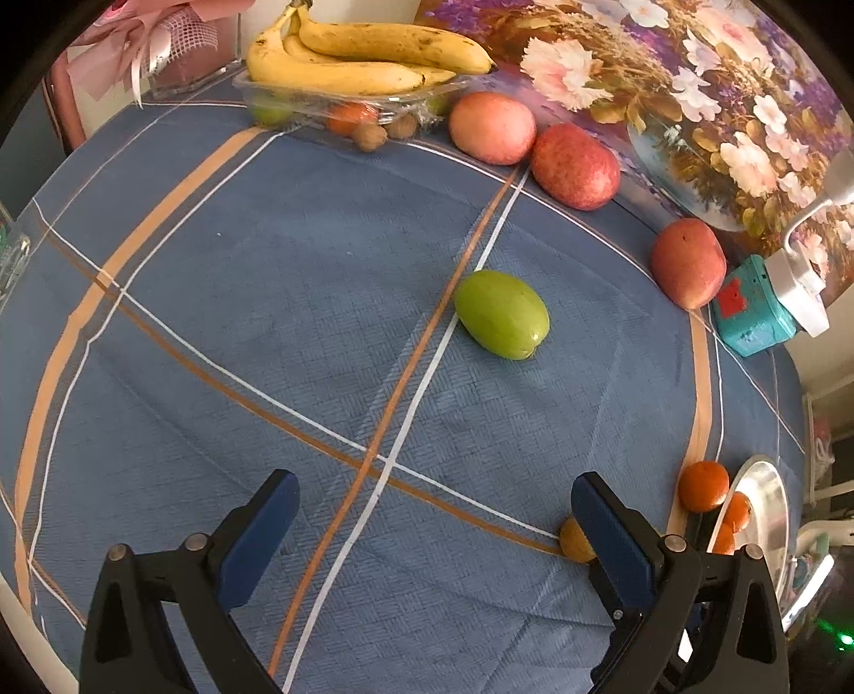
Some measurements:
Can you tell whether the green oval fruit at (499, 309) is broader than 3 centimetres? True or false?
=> true
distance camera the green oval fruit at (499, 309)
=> about 14.7 centimetres
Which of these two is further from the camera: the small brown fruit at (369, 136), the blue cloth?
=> the small brown fruit
